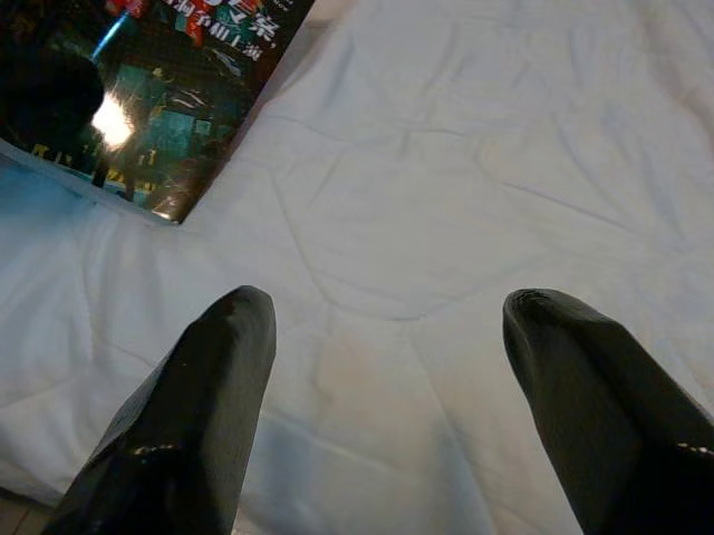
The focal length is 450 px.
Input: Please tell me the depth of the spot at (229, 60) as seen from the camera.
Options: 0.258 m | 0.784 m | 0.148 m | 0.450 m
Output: 0.258 m
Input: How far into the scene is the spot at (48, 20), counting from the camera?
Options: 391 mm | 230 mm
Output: 230 mm
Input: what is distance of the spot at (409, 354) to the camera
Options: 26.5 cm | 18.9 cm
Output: 18.9 cm
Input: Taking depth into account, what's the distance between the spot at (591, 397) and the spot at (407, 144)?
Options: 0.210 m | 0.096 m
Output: 0.210 m
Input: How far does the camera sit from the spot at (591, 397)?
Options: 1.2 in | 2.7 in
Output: 2.7 in
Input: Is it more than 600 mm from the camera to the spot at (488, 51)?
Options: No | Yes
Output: No
